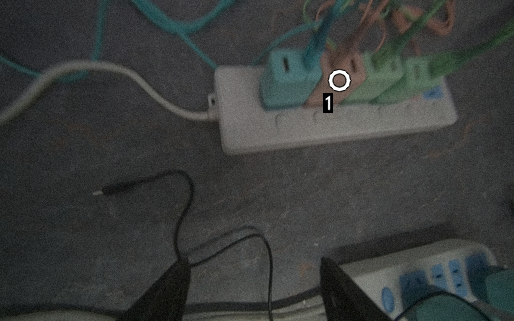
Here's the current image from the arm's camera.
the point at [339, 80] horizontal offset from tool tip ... Right 68 mm.
